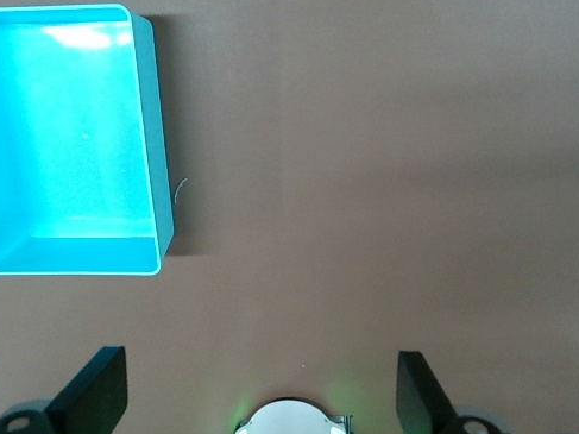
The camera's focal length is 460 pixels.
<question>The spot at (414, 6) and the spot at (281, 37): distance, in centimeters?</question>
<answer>Around 17.1 cm.</answer>
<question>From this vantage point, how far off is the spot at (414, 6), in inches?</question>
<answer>Around 22.2 in.</answer>
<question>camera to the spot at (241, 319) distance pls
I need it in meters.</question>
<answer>Around 0.733 m.</answer>
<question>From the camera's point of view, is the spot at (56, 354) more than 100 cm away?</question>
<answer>No.</answer>
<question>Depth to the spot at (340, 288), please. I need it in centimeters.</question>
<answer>Around 70.8 cm.</answer>
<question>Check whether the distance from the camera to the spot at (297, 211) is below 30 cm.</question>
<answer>No.</answer>
